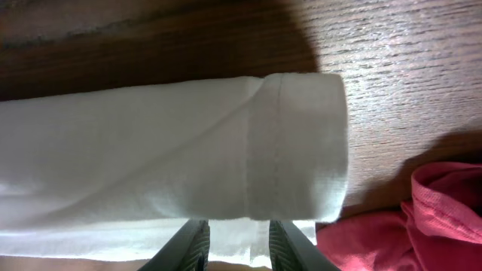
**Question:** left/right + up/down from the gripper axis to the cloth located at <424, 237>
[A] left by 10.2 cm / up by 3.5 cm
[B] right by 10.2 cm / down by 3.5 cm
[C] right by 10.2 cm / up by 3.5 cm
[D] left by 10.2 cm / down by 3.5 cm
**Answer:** B

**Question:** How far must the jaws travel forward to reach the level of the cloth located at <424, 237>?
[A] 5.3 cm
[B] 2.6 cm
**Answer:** B

